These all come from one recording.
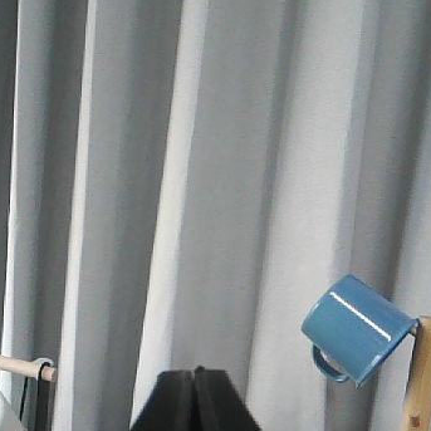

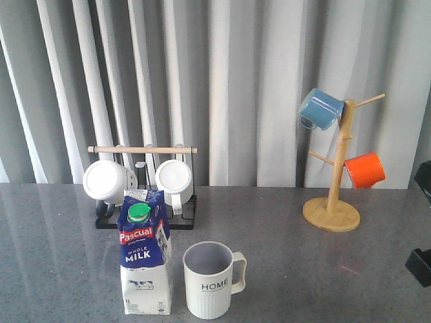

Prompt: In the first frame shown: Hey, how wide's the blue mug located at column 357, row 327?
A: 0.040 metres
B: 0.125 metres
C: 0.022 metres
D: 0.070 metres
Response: D

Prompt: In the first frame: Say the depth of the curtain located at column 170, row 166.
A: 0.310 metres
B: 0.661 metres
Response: B

